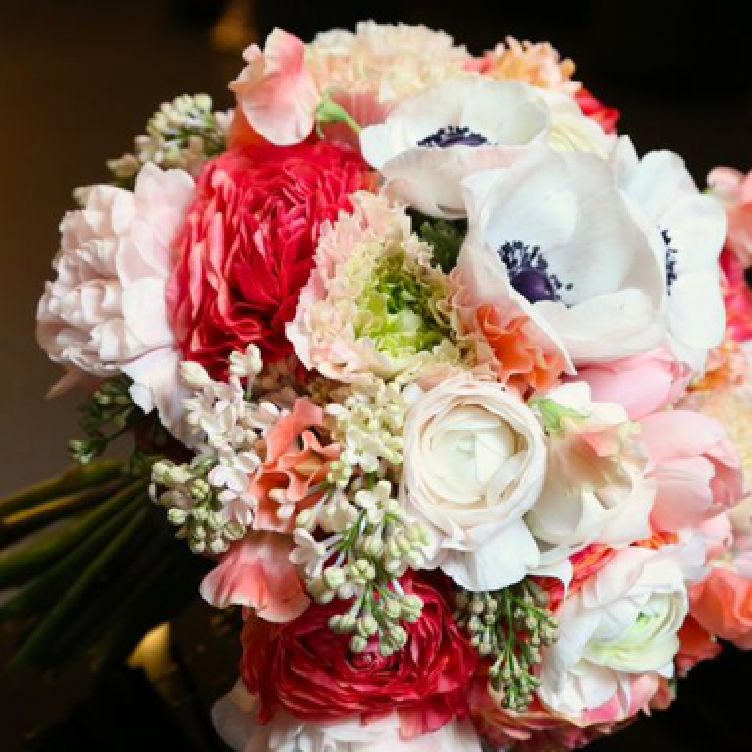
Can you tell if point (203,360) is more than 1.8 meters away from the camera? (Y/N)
N
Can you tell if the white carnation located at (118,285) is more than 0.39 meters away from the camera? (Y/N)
Y
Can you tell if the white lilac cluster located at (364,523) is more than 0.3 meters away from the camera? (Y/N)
Y
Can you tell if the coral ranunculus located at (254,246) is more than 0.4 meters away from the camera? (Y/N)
Y
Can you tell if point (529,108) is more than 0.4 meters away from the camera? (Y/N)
Y
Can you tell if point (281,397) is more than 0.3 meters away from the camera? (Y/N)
Y
